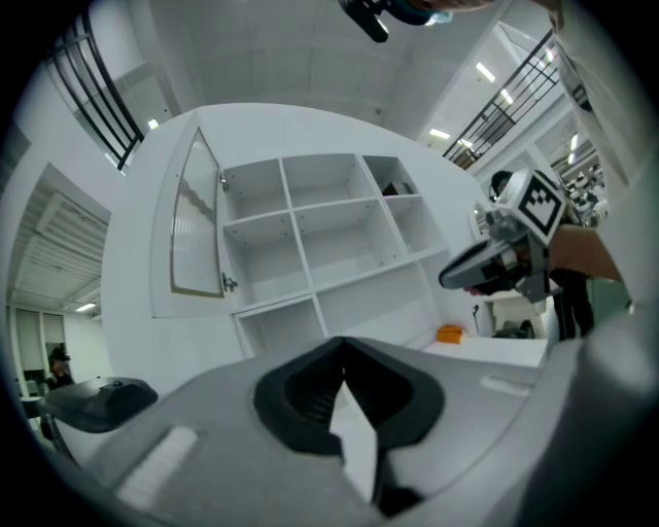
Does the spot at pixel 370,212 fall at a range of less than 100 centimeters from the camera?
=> yes
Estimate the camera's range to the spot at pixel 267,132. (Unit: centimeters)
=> Somewhere near 96.4 centimeters.
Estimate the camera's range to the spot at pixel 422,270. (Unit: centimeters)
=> 90.4 centimeters, roughly.
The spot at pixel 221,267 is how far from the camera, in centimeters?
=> 44.4 centimeters or so.
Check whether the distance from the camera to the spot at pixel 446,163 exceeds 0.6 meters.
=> yes
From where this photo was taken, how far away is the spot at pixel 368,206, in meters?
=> I'd estimate 0.714 meters.
